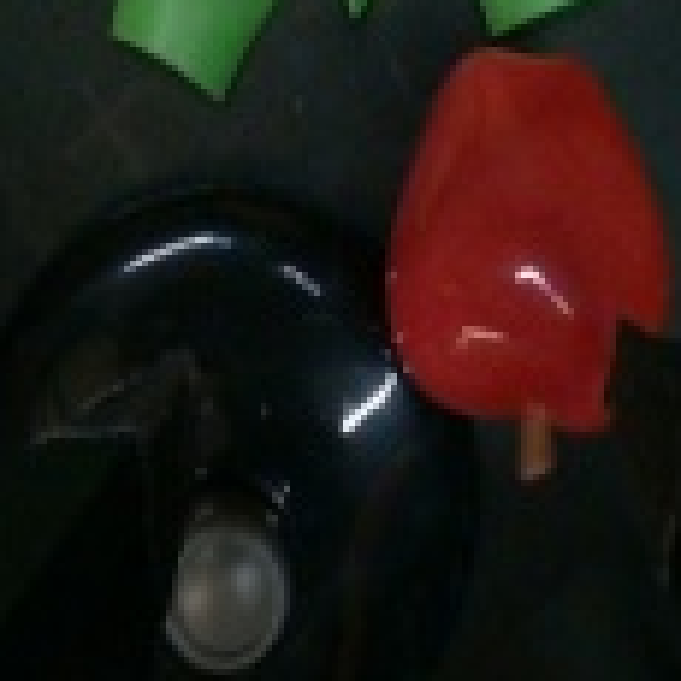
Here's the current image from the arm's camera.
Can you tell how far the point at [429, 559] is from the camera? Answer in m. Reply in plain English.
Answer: Along the camera's viewing axis, the point at [429, 559] is 0.208 m out.
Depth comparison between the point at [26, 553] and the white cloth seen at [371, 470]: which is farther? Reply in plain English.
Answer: The camera can't see the white cloth from here.
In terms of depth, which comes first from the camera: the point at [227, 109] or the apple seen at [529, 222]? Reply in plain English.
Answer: Looking at the point at [227, 109] and the apple seen at [529, 222], what sits nearer the lens is the apple seen at [529, 222].
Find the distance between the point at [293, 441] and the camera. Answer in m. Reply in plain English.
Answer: The point at [293, 441] lies at roughly 0.193 m from the camera.
